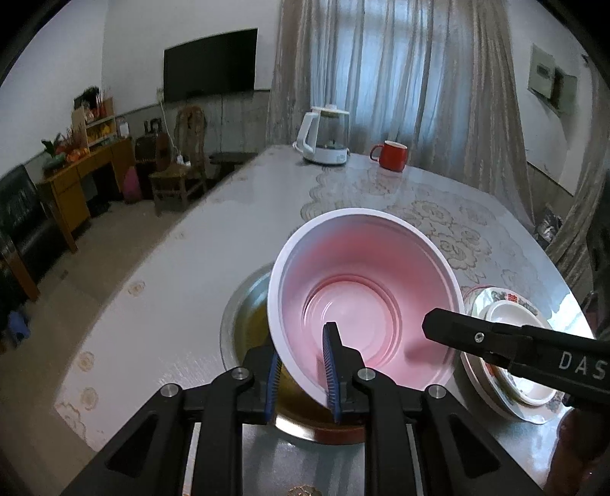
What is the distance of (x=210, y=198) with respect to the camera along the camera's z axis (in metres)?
0.430

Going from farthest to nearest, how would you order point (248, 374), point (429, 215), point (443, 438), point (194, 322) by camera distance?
point (429, 215)
point (194, 322)
point (248, 374)
point (443, 438)

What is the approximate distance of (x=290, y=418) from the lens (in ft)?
0.385

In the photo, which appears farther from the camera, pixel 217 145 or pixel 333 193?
pixel 217 145

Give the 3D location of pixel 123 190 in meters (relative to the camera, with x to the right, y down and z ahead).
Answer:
(-2.019, -0.849, 1.947)

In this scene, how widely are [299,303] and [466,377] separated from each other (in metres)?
0.207

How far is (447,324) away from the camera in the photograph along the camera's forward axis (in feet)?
0.335

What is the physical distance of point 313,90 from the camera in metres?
1.439

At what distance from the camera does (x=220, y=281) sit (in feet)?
0.880

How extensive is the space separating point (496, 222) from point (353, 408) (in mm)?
729

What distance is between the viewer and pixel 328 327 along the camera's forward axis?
111mm

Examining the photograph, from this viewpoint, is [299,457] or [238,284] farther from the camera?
[238,284]

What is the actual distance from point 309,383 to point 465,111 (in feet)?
6.633

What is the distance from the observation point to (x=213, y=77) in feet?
4.692

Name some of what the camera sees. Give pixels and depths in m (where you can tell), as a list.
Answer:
- white kettle (323,136): 0.578 m
- wooden desk (84,172)
- red mug (393,154): 0.637 m
- pink bowl (366,289): 0.161 m
- chair (179,167): 1.779 m

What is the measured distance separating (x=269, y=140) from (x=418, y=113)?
1232 mm

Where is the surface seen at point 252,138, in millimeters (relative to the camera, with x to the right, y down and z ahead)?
(-453, -1139, 1834)

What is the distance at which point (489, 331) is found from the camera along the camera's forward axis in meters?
0.079
